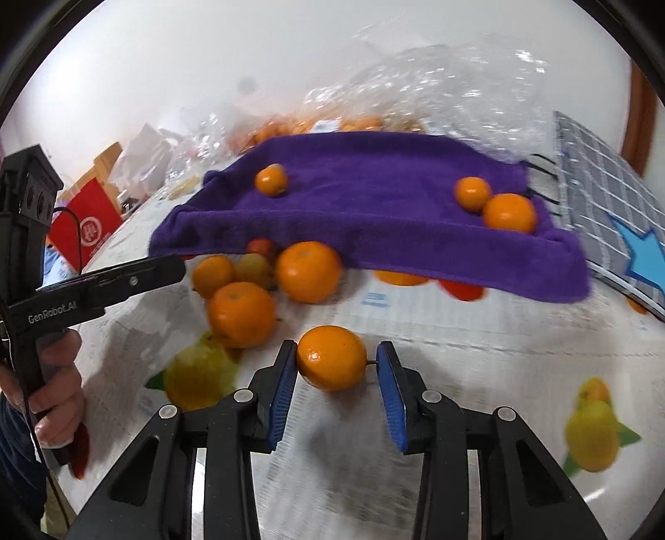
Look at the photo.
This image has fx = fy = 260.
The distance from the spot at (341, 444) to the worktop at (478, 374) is 7.9 cm.
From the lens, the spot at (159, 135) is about 43.1 cm away.
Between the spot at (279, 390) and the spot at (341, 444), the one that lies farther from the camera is the spot at (341, 444).
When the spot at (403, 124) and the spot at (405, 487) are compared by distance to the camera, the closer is the spot at (405, 487).
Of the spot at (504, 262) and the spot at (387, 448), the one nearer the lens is the spot at (387, 448).
